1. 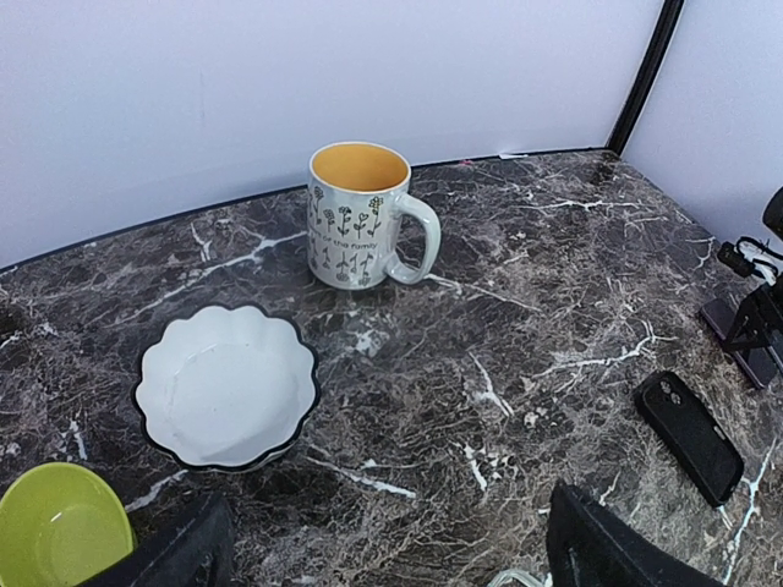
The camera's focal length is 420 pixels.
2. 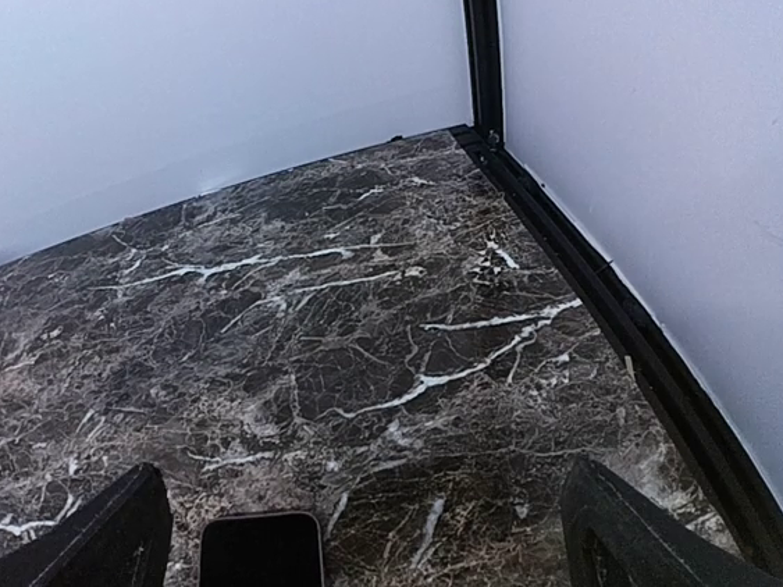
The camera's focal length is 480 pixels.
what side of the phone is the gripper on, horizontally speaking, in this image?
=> right
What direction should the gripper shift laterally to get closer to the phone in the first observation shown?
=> right
